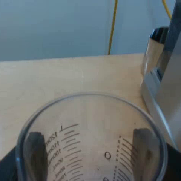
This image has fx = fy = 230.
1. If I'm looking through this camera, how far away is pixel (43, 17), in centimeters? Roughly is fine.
Pixel (43, 17) sits about 97 cm away.
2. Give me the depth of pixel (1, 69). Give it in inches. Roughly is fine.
Approximately 21 in.
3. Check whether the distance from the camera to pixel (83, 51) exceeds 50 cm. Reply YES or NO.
YES.
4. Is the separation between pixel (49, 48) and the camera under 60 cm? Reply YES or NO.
NO.
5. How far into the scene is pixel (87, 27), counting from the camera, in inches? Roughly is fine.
About 40 in.
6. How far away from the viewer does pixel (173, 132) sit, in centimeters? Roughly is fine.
Depth: 34 cm.
